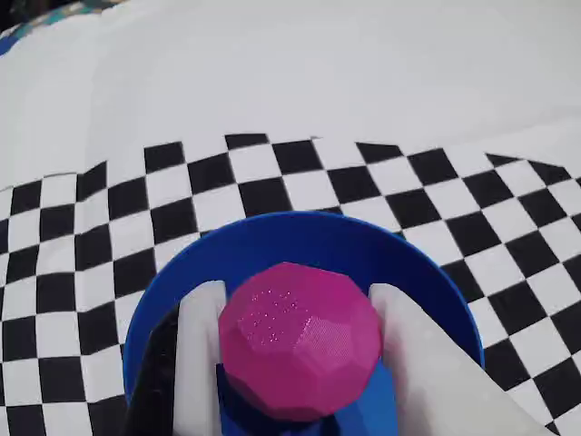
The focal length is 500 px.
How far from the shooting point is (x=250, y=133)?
9.24 inches

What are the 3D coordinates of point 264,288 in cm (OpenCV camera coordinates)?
(-1.3, 1.6, 10.8)

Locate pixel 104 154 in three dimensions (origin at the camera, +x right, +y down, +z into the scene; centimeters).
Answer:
(-11.4, -3.0, 23.2)

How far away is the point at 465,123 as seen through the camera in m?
0.248

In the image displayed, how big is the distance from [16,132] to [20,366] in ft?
0.523

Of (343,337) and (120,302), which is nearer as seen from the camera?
(343,337)

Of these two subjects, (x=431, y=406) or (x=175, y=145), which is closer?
(x=431, y=406)

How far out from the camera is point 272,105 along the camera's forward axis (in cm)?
25.2

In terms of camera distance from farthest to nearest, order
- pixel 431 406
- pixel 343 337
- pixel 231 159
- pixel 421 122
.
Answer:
pixel 421 122
pixel 231 159
pixel 343 337
pixel 431 406

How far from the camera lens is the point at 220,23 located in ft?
1.022

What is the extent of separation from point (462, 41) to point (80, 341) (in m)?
0.284

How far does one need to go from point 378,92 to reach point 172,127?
0.362 feet

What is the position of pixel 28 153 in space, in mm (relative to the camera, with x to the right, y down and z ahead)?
(-170, -35, 233)

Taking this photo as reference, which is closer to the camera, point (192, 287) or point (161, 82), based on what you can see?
point (192, 287)

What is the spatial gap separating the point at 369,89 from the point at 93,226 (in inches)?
6.30

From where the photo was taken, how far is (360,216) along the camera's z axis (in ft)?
0.683

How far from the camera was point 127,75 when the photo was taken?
0.274 meters

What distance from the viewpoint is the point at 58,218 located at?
0.205 m

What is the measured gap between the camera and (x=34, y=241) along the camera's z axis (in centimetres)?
19.5

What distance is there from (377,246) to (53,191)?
0.543ft

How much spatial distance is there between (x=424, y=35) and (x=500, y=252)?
17.1 cm

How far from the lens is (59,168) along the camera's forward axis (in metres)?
0.226

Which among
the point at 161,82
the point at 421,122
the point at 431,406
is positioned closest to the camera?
the point at 431,406
